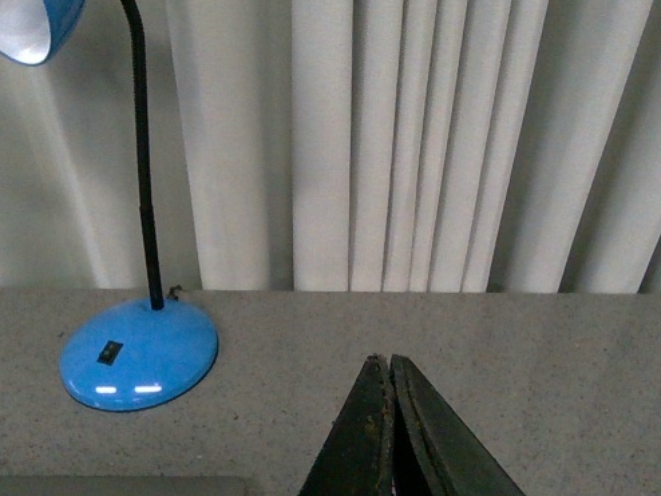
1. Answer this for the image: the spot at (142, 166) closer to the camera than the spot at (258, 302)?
Yes.
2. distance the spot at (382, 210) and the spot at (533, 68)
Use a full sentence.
The 3D distance between the spot at (382, 210) and the spot at (533, 68) comes to 185 mm.
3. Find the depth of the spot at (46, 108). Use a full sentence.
The spot at (46, 108) appears at a camera distance of 483 mm.
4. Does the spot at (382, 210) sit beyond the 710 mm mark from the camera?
No.
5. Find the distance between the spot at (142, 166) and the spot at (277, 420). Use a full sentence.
The 3D distance between the spot at (142, 166) and the spot at (277, 420) comes to 237 mm.
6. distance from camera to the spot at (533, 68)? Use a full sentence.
The camera is separated from the spot at (533, 68) by 452 mm.
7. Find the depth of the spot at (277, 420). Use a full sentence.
The distance from the camera to the spot at (277, 420) comes out to 440 mm.
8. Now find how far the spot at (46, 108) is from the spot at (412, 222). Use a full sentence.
In the real scene, the spot at (412, 222) and the spot at (46, 108) are separated by 363 mm, point to point.
